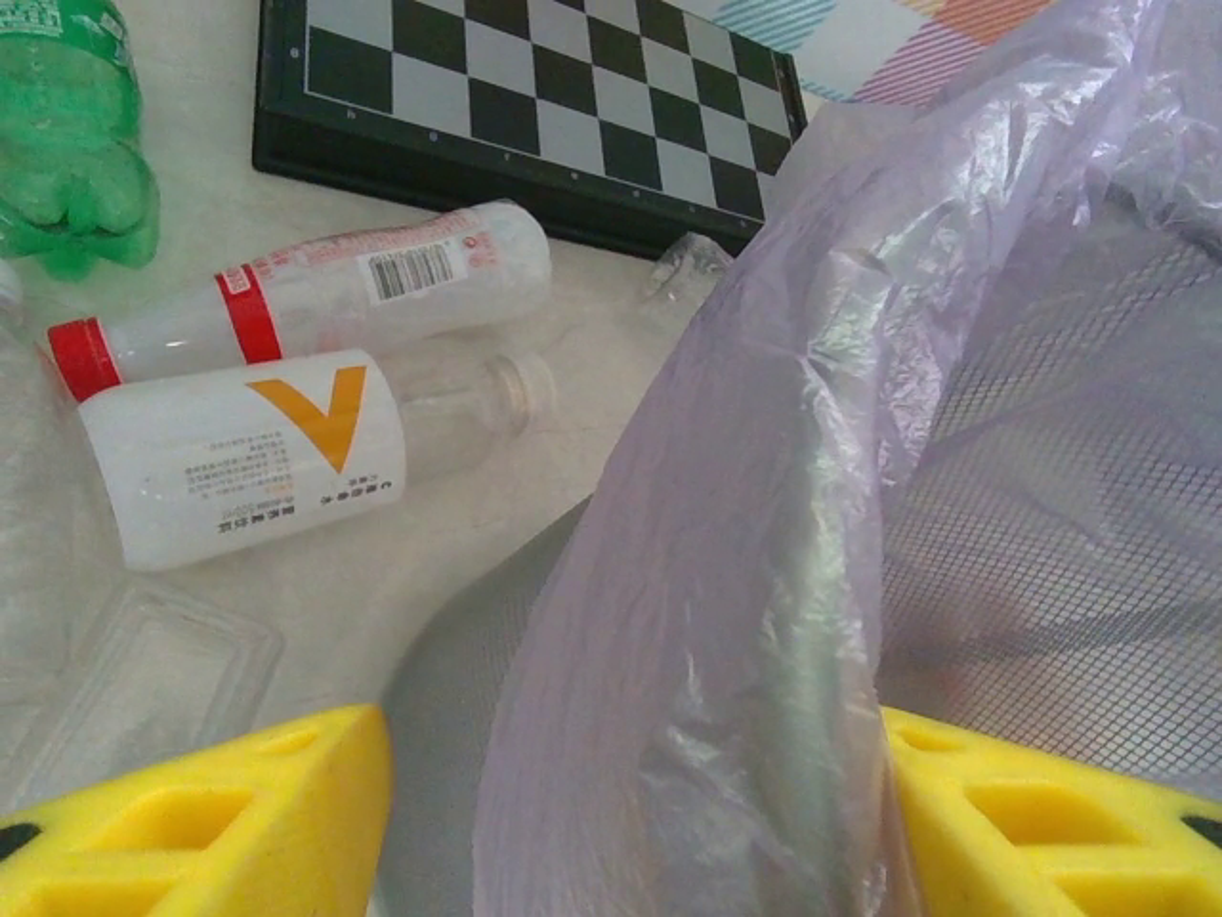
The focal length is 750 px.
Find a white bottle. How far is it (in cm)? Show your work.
Location: (375, 291)
Opposite edges: (56, 361), (549, 255)
Apparent size = √((549 - 56)² + (361 - 255)²) = 504 px
Real size ≈ 20.2 cm
Distance = focal length × real size / apparent size = 750 × 20.2 / 504 = 30.1 cm
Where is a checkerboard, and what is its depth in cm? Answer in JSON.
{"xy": [642, 125], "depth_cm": 45.0}
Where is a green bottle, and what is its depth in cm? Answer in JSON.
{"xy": [79, 186], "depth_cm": 27.1}
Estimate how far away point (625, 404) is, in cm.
43.0
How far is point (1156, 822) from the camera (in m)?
0.062
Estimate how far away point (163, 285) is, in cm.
32.3
